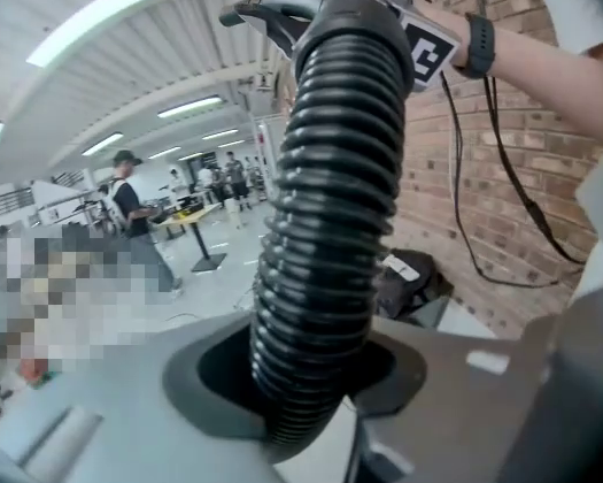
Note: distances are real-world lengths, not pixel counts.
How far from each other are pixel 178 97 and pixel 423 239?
13.709 feet

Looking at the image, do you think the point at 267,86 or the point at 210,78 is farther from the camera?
the point at 267,86

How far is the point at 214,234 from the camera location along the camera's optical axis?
3160 millimetres

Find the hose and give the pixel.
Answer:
(330, 196)

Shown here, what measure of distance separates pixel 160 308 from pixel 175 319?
31.8 cm

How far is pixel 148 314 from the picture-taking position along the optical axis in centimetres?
135.4

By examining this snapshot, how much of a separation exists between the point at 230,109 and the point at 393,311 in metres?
5.270

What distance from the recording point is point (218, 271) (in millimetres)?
1933

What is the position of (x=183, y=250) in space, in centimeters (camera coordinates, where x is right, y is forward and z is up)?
(-208.5, 270.2, -19.2)

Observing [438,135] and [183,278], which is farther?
[183,278]

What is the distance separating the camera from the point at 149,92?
1.617 m

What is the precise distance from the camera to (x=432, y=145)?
650 millimetres

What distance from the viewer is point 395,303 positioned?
2.182ft

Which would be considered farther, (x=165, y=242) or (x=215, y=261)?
(x=165, y=242)

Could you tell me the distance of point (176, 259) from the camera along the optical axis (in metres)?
2.403

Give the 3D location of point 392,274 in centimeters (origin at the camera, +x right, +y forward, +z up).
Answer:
(41.1, 74.8, -15.3)

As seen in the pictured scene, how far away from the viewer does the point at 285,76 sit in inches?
78.28

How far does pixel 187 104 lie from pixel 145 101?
75.7cm
